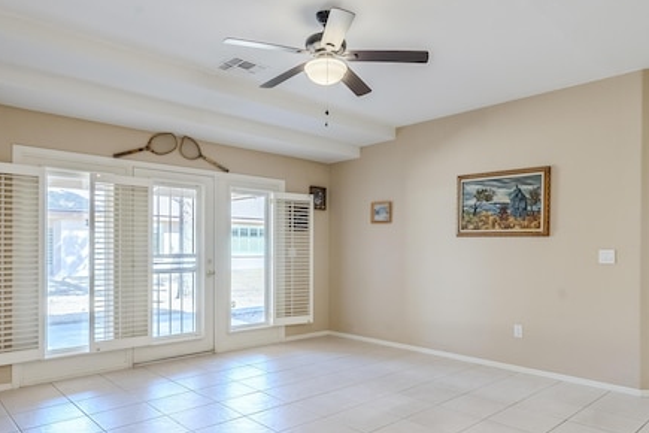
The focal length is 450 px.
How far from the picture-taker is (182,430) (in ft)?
9.91

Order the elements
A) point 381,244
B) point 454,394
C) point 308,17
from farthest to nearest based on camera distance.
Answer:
1. point 381,244
2. point 454,394
3. point 308,17

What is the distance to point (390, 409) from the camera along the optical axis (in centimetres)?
338

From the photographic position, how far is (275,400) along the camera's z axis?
361cm

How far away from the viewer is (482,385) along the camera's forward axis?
13.0 ft

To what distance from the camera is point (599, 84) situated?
406 centimetres

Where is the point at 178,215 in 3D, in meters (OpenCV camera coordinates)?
(-1.64, 0.01, 5.12)

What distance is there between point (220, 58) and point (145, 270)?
7.76ft

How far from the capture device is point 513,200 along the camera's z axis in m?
4.57

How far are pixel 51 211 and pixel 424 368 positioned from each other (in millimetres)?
3944

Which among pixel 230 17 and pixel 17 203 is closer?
pixel 230 17

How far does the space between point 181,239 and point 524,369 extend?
3.93 m

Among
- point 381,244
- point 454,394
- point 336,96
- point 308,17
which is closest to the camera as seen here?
point 308,17

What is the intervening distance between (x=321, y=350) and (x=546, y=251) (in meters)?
2.82

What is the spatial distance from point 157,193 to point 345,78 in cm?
272

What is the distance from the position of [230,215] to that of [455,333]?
9.90 feet

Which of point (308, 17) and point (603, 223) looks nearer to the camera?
point (308, 17)

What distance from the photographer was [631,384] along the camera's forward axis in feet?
12.1

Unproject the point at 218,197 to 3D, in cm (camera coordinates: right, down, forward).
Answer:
(-127, -21, 547)

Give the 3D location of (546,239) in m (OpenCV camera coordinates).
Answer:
(2.17, 0.23, 4.30)

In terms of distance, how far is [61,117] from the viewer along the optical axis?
4426 mm

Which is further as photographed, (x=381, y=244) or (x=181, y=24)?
(x=381, y=244)

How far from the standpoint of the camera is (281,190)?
611cm
